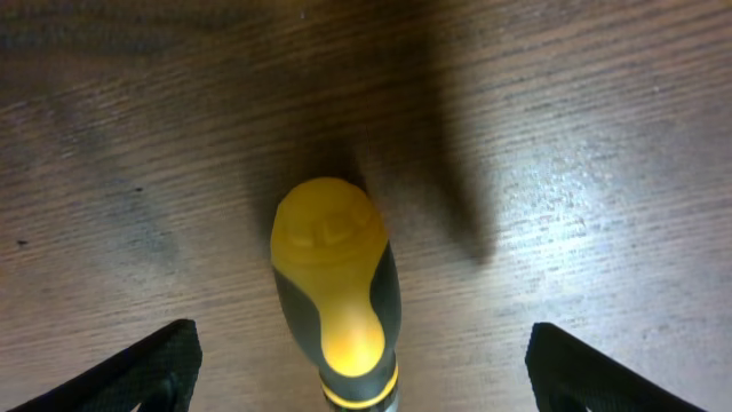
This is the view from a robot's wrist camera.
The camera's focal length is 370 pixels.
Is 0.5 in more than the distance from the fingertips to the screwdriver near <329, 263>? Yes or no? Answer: no
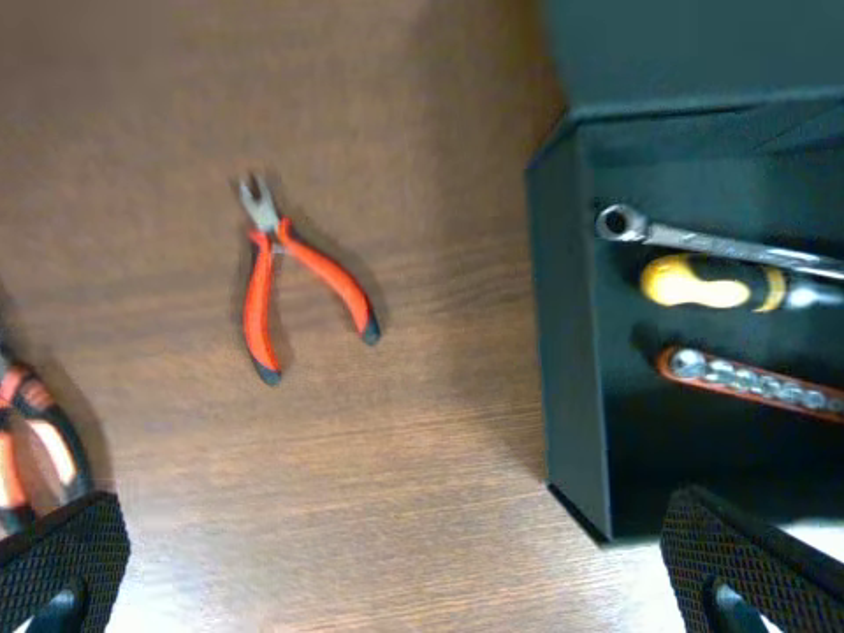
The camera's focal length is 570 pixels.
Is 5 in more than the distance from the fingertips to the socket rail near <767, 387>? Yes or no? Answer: no
